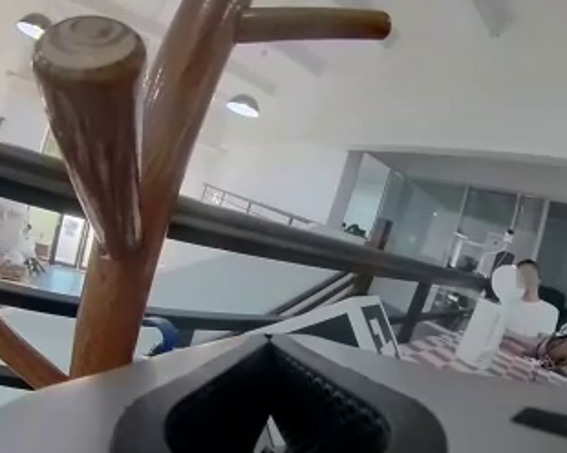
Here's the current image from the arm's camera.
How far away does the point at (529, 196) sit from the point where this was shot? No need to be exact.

329 cm

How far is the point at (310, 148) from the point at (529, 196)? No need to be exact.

346 cm

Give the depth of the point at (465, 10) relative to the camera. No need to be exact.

208 cm

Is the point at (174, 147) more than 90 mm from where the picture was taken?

yes

